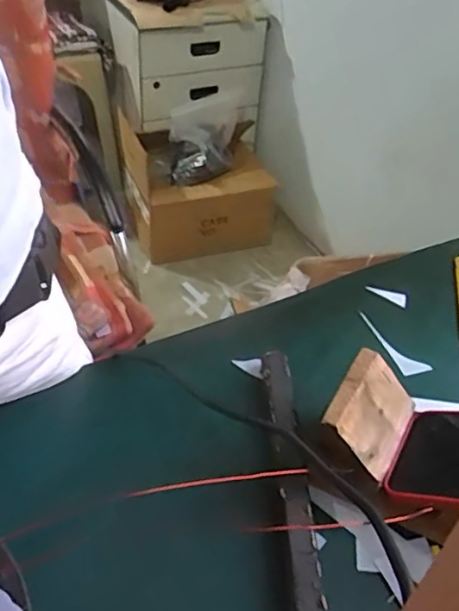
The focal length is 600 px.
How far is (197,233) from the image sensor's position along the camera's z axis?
5.526ft

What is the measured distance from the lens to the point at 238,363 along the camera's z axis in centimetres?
49.7

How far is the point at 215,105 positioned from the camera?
5.495 ft

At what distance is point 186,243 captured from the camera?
5.542ft

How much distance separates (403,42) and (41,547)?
1269 mm

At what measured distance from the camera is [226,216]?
1.679m

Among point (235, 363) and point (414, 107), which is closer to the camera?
point (235, 363)

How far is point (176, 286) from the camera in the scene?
1.625m

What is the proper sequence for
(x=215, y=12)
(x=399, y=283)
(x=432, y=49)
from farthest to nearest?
(x=215, y=12), (x=432, y=49), (x=399, y=283)

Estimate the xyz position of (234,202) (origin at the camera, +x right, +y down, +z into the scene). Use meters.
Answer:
(0.013, -0.282, 1.652)

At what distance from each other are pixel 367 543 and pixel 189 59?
1507mm

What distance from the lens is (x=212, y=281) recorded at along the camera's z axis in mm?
1648

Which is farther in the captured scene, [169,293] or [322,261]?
[169,293]

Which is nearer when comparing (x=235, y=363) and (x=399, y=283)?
(x=235, y=363)

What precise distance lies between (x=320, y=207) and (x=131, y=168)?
533 millimetres

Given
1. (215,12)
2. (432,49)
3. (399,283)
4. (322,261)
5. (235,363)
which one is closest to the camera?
(235,363)

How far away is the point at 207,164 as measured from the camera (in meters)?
1.667

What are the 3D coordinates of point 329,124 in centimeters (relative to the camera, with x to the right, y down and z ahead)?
(26.2, -47.6, 159.2)

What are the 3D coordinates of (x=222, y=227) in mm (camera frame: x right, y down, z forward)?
(-21, -221, 1706)

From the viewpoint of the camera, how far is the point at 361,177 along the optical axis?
1.545 meters

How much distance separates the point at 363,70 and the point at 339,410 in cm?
125.7

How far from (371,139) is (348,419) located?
122.8 cm

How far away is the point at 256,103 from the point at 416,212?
59.9 centimetres
